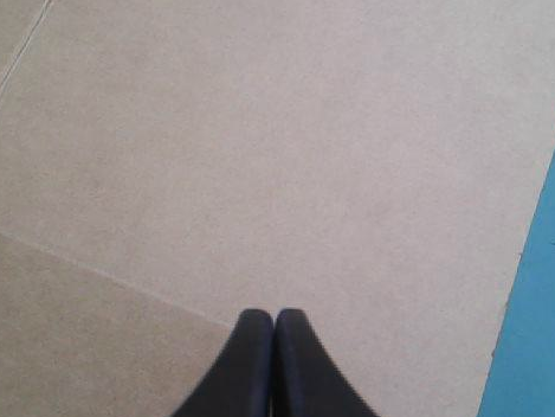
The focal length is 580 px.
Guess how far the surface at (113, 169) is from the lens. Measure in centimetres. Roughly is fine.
29 centimetres
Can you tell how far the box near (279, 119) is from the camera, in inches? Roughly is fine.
12 inches
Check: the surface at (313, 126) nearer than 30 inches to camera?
Yes
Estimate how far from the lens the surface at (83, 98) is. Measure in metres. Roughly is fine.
0.30 metres
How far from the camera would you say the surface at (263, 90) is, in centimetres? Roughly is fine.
31 centimetres
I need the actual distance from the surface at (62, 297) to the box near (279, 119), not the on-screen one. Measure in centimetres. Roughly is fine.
14 centimetres
